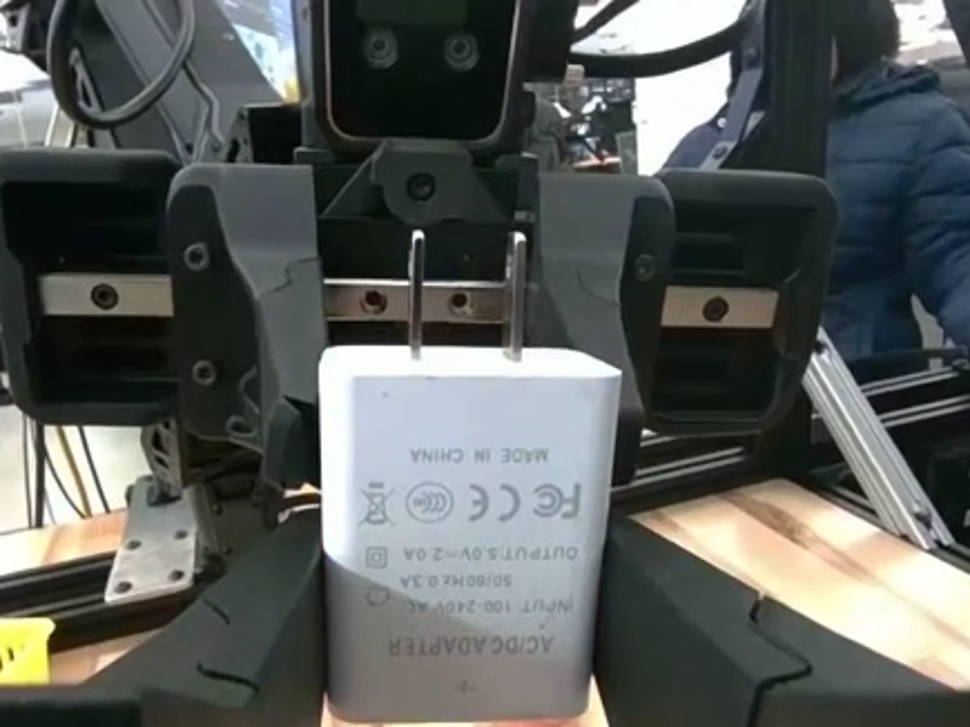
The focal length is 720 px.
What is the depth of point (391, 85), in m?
0.16
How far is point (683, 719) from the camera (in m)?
0.07
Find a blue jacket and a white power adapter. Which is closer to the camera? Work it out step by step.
Blue jacket: pixel (928, 233), depth ≈ 103.7 cm
White power adapter: pixel (467, 431), depth ≈ 8.7 cm
Comparison: 8.7 < 103.7
Closer: white power adapter
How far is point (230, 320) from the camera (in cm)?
14.8
